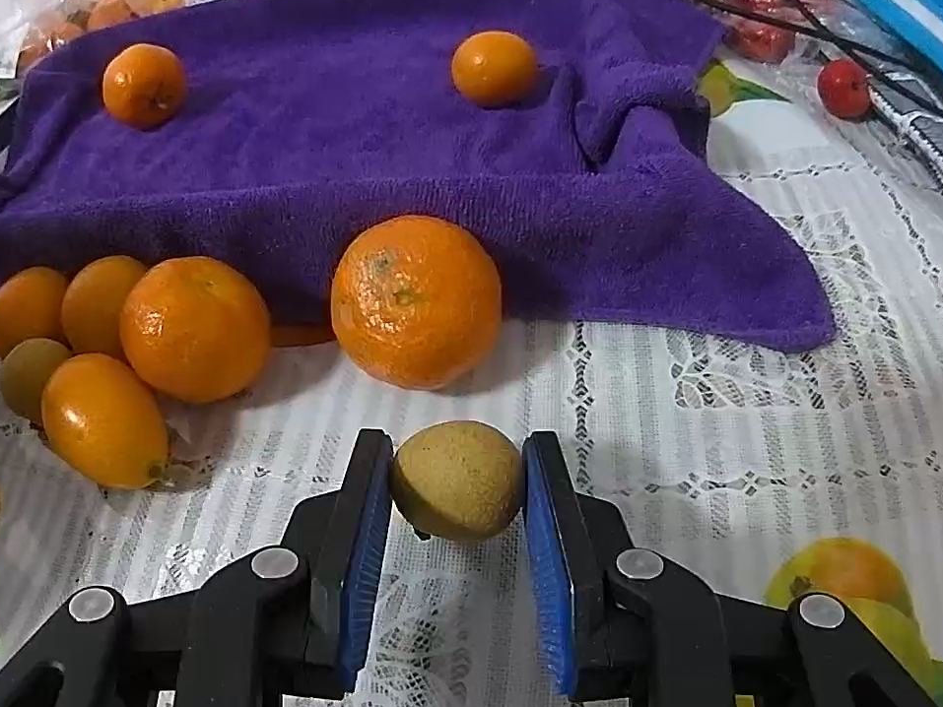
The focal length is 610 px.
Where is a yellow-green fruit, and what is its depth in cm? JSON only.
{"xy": [458, 480], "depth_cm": 10.4}
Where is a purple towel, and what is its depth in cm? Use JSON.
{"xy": [348, 158], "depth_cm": 22.4}
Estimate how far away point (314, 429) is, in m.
0.150
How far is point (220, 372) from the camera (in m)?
0.140
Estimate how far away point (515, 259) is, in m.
0.155
